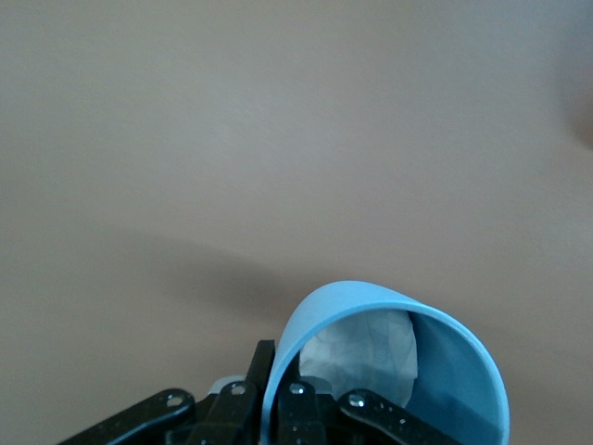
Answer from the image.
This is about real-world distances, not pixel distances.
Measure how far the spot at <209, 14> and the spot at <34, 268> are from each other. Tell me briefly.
Somewhere around 24.5 centimeters.
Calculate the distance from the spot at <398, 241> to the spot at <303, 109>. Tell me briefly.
Roughly 12.9 centimeters.
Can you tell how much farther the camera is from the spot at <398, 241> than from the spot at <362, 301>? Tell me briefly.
by 16.2 centimeters
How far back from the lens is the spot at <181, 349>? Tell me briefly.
The spot at <181, 349> sits about 29.2 centimeters away.
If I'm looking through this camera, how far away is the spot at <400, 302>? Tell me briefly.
11.8 centimeters from the camera.
